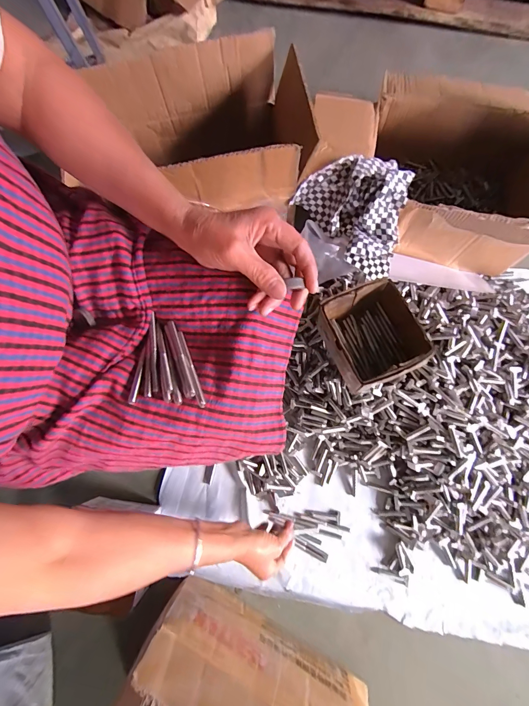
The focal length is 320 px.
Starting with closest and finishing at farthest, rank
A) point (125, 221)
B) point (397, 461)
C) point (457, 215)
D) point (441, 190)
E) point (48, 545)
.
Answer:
point (48, 545)
point (125, 221)
point (457, 215)
point (397, 461)
point (441, 190)

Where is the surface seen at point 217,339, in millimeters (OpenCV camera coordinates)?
(-49, -14, 329)

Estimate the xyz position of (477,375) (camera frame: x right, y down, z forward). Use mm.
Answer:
(379, 40, 565)

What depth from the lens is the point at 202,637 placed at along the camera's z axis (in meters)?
0.438

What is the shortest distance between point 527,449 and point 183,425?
1.990 feet

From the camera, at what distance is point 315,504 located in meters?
0.604

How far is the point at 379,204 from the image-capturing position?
21.01 inches

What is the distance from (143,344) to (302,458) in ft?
1.347

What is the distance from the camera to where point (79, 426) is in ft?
1.036

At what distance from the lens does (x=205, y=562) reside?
0.400m

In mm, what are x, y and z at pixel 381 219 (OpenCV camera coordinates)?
(205, -234, 555)

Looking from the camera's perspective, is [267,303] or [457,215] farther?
[457,215]

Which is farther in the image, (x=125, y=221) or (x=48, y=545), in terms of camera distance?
(x=125, y=221)

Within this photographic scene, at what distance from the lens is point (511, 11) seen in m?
0.862

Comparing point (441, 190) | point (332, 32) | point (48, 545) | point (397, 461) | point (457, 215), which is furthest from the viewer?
point (332, 32)

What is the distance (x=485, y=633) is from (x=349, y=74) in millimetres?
1499

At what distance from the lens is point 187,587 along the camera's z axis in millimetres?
527

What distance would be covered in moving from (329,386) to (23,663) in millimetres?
727

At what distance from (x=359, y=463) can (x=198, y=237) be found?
0.509 m

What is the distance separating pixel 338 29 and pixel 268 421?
48.73 inches

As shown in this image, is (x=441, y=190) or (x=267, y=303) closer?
(x=267, y=303)

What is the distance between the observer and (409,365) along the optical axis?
0.477m

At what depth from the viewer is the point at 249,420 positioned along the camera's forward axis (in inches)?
12.25
